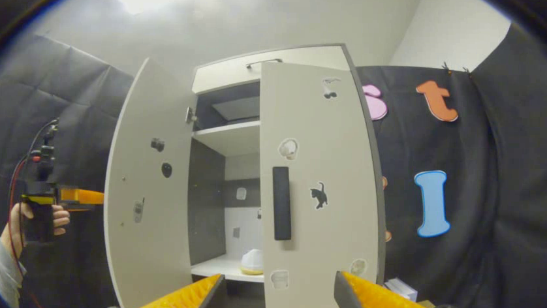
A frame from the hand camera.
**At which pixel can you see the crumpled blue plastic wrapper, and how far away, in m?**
no crumpled blue plastic wrapper in this image

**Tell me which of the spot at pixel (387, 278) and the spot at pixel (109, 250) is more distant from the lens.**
the spot at pixel (387, 278)

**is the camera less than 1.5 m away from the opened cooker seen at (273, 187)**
can't see any opened cooker

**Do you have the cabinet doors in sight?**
yep

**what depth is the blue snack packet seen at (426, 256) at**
not in this picture

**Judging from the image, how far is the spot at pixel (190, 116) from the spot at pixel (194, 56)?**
approximately 1.769 m

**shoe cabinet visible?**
yep

